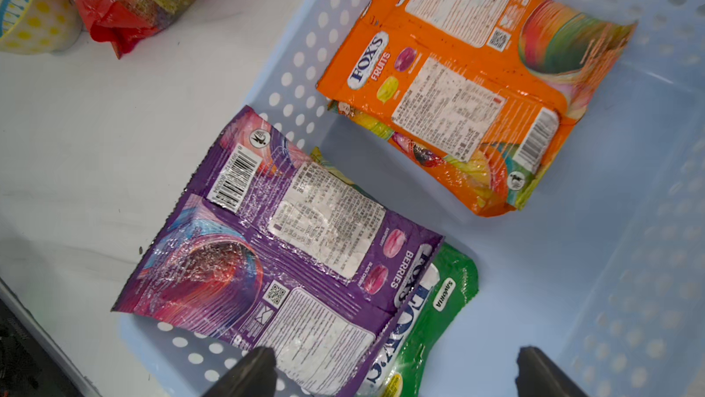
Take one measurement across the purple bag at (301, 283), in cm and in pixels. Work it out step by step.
Real span ≈ 14.9 cm
Endpoints: (176, 206), (387, 336)
Apparent span = √((387 - 176)² + (336 - 206)²) = 248 px
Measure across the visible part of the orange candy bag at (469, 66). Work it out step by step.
Real span ≈ 16.1 cm
Endpoints: (369, 5), (571, 129)
Apparent span = √((571 - 369)² + (129 - 5)²) = 237 px
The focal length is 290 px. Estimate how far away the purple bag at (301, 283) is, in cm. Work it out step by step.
Distance = focal length × real span / apparent span = 290 × 14.9 / 248 = 17.4 cm
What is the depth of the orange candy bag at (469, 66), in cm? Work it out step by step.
Distance = focal length × real span / apparent span = 290 × 16.1 / 237 = 19.7 cm
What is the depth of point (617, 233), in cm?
19.8
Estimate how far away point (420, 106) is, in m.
0.196
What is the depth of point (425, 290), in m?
0.199
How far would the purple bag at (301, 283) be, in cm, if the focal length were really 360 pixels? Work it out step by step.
Distance = focal length × real span / apparent span = 360 × 14.9 / 248 = 21.6 cm
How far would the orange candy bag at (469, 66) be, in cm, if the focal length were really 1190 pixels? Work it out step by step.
Distance = focal length × real span / apparent span = 1190 × 16.1 / 237 = 80.8 cm
